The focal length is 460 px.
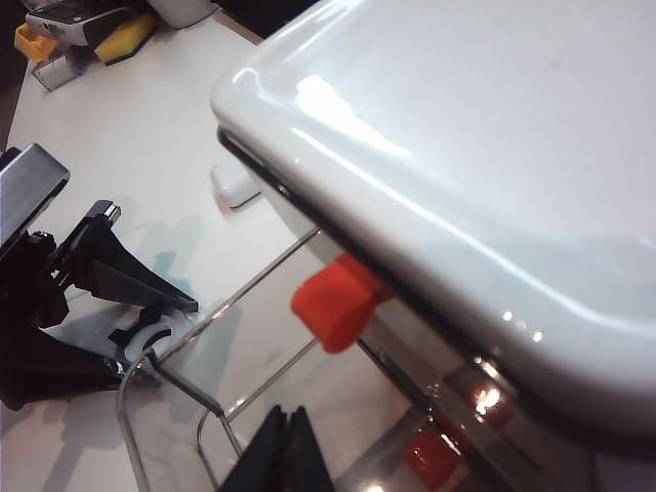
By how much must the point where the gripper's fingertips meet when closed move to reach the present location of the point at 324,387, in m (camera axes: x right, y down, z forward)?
(0.004, 0.037, 0.144)

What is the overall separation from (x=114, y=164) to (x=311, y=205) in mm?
512

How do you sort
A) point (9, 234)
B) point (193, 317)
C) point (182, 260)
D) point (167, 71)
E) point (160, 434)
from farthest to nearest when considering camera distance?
point (167, 71) → point (182, 260) → point (193, 317) → point (160, 434) → point (9, 234)

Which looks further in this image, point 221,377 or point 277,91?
point 221,377

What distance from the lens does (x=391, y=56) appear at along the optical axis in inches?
4.09

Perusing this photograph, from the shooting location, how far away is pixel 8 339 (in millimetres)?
241

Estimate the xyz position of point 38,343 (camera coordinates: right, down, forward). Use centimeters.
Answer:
(-15.7, 5.3, 24.9)

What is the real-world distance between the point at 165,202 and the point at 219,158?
65 millimetres

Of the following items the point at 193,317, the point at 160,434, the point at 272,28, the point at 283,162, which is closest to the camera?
the point at 283,162

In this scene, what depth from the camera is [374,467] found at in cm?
20.4

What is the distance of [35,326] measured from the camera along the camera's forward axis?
0.841 ft

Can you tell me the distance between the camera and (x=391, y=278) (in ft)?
0.268

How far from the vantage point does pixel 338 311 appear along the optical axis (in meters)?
0.094

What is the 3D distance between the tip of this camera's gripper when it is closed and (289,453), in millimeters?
11

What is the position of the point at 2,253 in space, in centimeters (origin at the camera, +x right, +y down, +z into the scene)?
(-15.5, 0.4, 21.9)

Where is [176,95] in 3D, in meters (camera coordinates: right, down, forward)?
(-0.201, -0.190, 0.599)

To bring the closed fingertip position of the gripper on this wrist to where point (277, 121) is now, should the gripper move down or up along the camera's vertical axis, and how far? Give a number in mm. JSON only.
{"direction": "up", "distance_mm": 65}

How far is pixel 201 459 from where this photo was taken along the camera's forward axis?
23.9 centimetres

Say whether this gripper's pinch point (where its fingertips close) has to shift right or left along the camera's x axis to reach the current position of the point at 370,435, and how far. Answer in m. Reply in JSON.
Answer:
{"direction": "right", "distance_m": 0.026}

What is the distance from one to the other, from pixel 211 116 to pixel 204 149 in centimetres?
6.4

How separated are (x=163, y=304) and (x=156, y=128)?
323 mm

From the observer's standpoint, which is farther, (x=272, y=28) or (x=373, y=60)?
(x=272, y=28)

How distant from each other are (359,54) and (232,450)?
0.668ft

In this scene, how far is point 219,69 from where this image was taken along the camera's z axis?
60.3cm

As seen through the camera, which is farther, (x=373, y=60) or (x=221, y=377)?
(x=221, y=377)

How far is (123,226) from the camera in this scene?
0.433 meters

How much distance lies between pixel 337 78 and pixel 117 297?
256 mm
